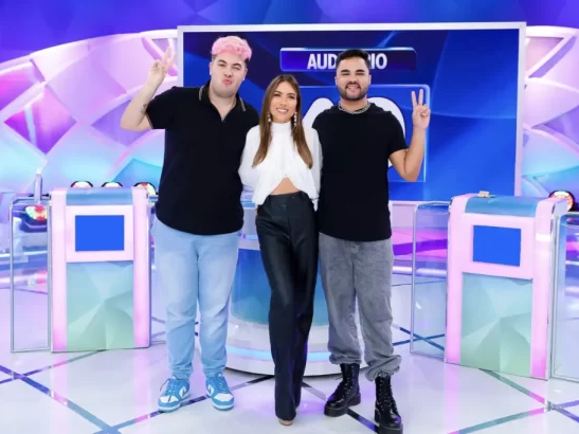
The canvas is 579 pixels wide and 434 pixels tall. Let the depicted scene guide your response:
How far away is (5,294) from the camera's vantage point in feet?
16.0

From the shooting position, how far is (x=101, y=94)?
290 inches

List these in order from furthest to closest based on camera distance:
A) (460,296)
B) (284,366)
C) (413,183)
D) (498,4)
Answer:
(498,4) → (413,183) → (460,296) → (284,366)

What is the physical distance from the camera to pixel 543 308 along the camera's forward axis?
3.07 meters

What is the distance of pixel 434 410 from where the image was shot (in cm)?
273

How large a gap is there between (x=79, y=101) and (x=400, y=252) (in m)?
4.03

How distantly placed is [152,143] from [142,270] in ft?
13.5

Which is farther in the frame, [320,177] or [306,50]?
[306,50]

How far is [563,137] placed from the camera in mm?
7010

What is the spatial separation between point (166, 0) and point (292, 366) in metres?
5.80

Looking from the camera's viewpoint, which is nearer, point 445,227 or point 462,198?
point 462,198

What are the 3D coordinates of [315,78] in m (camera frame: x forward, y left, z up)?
(5.72, -0.24, 1.24)

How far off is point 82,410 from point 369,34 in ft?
13.9

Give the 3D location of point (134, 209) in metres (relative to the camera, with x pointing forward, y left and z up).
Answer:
(3.45, 0.83, 0.04)

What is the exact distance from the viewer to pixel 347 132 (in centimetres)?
250

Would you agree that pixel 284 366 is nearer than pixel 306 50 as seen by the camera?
Yes

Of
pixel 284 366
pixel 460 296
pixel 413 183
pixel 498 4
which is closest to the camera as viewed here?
pixel 284 366

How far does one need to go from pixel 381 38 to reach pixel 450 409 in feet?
12.6

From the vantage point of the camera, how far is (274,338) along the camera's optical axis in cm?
249

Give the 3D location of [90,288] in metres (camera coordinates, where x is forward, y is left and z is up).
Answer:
(3.44, 1.07, -0.38)

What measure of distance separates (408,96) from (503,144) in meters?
0.93

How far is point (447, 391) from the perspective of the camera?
2.95 m

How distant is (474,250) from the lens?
3240mm
